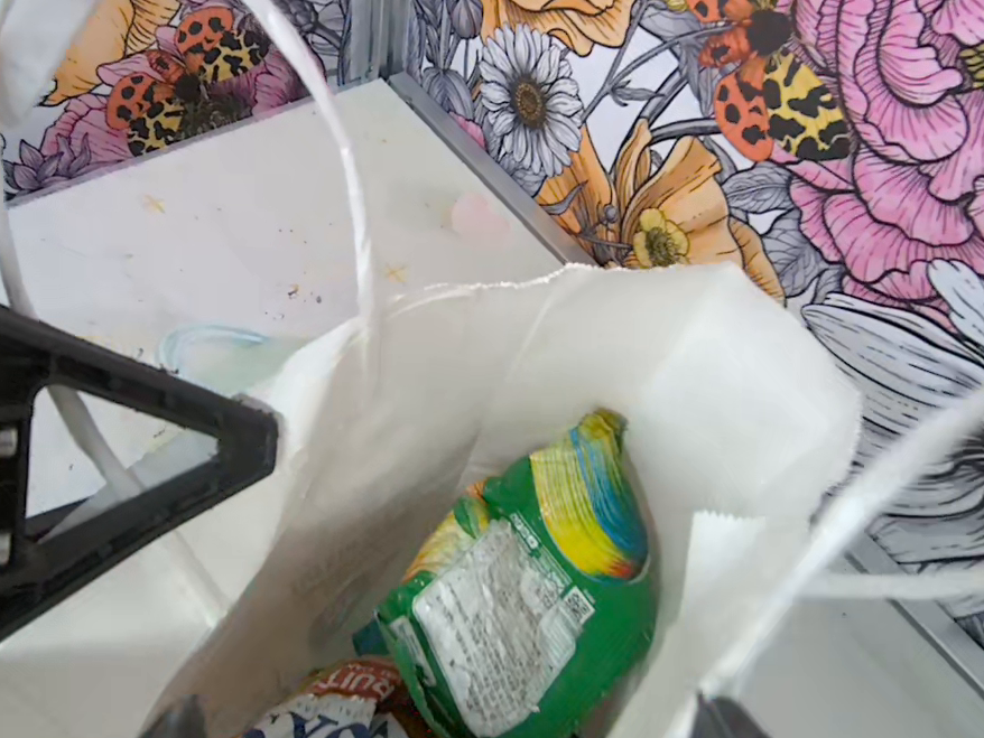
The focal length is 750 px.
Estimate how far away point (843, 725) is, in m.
0.424
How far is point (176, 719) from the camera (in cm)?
8.8
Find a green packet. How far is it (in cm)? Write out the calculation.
Position in the image: (518, 620)
Opposite edges: (425, 717), (632, 490)
Apparent size = √((632 − 425)² + (717 − 490)²) = 307 px
Actual size ≈ 11.0 cm
Depth = focal length × actual size / apparent size = 750 × 11.0 / 307 = 26.9 cm
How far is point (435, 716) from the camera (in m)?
0.273
